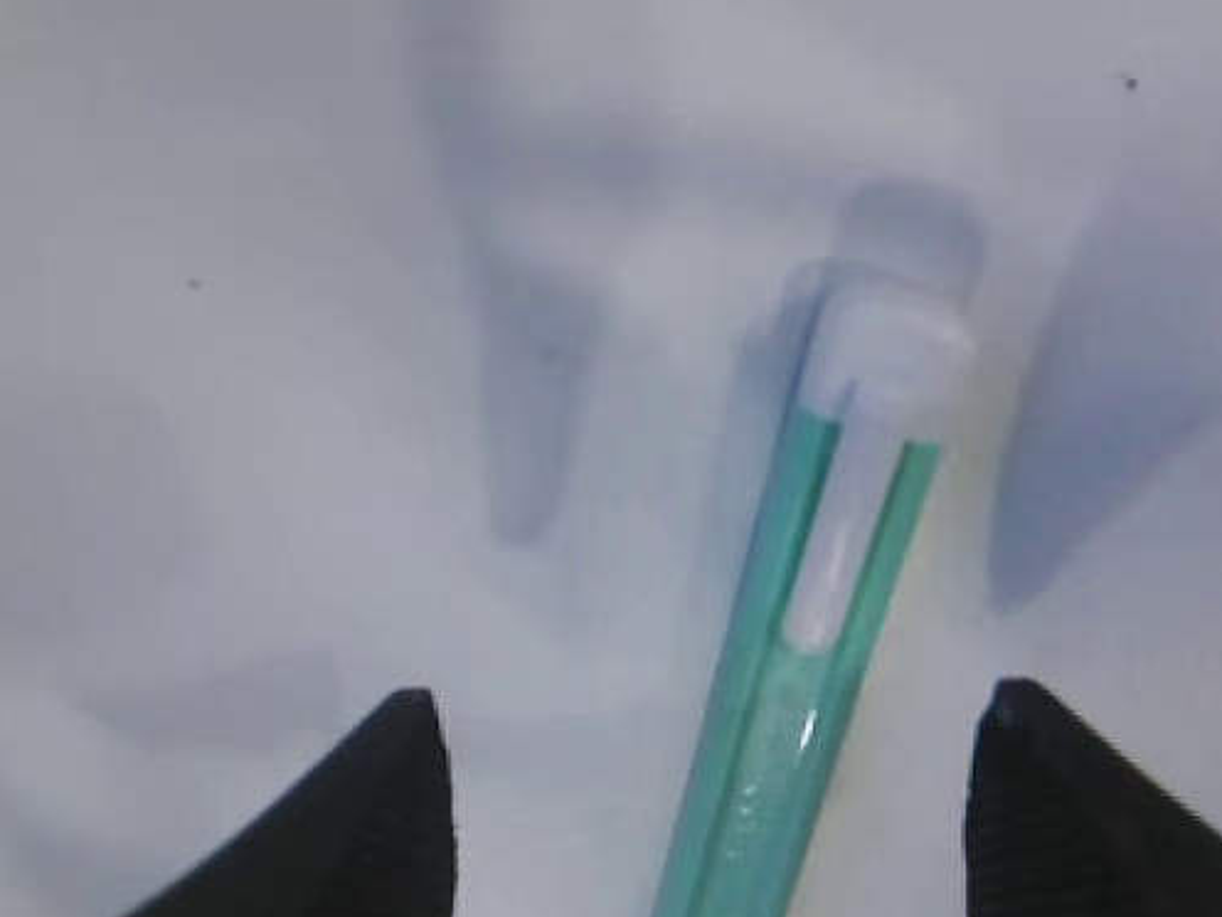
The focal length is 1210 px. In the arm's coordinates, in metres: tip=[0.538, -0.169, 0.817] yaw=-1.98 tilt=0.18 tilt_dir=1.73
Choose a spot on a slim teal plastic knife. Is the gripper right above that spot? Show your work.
Slim teal plastic knife: at (782, 785)
Spot straight below the gripper: (715, 641)
Offset right in the picture ≈ 0.008 m
Offset up in the picture ≈ -0.017 m
Picture right, in the arm's axes = (cos(yaw), sin(yaw)) = (cos(-1.98), sin(-1.98)) = (-0.398, -0.917)
Picture up, in the arm's axes = (-sin(yaw), cos(yaw)) = (0.917, -0.398)
Move = offset right * picture right + offset up * picture up = 0.008 * (-0.398, -0.917) + (-0.017) * (0.917, -0.398) = (-0.019, -0.001) m
Goal = tip + move = (0.538, -0.169) + (-0.019, -0.001) = (0.519, -0.170) m
Distance to move = sqrt((-0.019)^2 + (-0.001)^2) = 0.019 m
Lined up (within 0.02 m)? 0.019 < 0.02, so yes
